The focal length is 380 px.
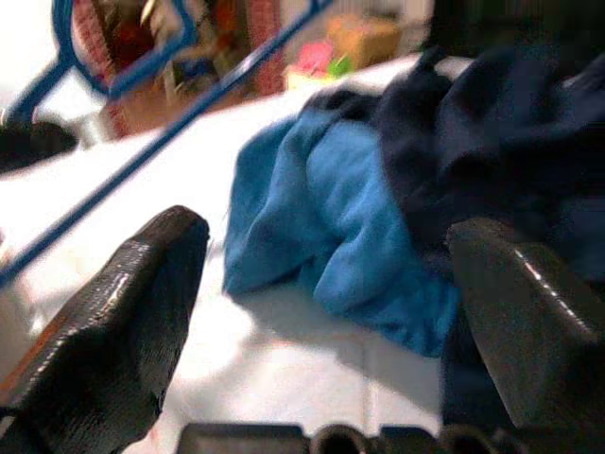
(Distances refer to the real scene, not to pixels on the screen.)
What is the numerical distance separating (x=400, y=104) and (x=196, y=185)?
0.220 metres

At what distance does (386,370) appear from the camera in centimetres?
18.8

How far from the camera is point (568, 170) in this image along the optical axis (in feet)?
0.537

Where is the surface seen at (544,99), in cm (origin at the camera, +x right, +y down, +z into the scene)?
(11.1, -5.6, 17.5)

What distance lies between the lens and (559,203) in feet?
0.536

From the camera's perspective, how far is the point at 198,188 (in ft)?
1.135

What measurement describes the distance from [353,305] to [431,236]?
47mm

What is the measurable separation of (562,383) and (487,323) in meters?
0.023

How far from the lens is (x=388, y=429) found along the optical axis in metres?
0.060

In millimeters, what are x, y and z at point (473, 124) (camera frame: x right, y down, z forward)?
(76, -44, 170)

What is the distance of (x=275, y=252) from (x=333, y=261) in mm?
38

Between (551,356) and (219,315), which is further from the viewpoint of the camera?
(219,315)

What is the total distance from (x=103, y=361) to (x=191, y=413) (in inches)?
5.24

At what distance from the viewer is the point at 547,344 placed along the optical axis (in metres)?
0.066

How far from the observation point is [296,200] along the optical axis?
0.199m

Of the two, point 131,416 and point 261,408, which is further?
point 261,408

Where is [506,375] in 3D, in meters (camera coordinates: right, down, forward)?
(0.042, 0.031, 0.079)

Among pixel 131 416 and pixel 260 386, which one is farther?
pixel 260 386

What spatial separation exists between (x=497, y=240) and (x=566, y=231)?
99 millimetres

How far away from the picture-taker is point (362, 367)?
7.49 inches

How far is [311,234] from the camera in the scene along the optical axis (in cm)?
20.3

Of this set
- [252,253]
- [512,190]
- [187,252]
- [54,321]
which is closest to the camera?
[54,321]

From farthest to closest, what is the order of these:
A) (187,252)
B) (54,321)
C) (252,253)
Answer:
(252,253), (187,252), (54,321)
